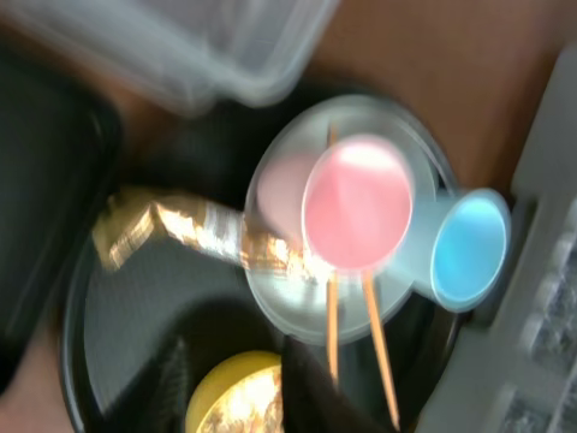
The crinkled gold-brown wrapper at [148, 214] lies to the gripper's left.
Distance from the fingertips to the pink cup at [357, 199]: 163 mm.
The approach-axis offset between the TCP and the light blue cup at [447, 259] is 176 mm.
The crinkled gold-brown wrapper at [148, 214] lies ahead of the gripper tips, along the gripper axis, by 129 mm.
